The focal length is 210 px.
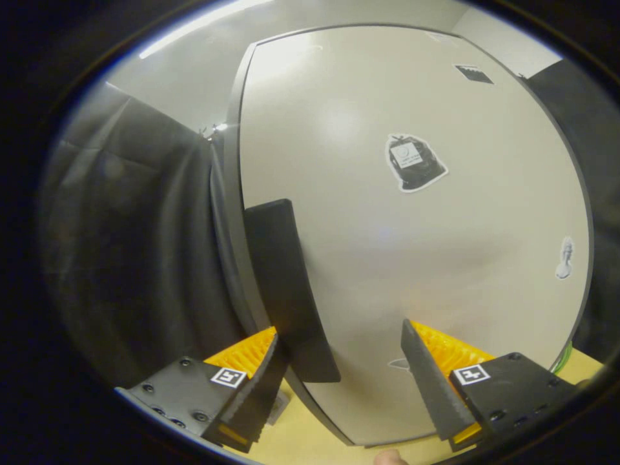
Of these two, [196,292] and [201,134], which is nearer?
[196,292]

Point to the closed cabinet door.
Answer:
(451, 245)

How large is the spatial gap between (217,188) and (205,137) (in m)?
0.324

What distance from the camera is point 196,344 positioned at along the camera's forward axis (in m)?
0.534

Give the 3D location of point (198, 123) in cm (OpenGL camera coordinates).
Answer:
(-58.5, 60.3, -80.0)

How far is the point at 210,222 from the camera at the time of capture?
77.0cm

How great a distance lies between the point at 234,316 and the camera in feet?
2.442

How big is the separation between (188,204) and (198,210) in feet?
0.169

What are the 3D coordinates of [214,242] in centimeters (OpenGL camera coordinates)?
(-37.6, -4.0, -77.1)

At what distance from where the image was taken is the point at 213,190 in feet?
2.553

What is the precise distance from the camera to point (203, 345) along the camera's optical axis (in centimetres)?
55.8

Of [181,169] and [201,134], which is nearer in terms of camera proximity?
[181,169]

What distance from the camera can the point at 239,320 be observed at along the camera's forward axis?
0.753m

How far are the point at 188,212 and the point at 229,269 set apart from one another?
28.8 cm

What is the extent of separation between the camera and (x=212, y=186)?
0.780 m

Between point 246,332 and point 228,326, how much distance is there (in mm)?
92

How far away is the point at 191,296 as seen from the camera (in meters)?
0.605
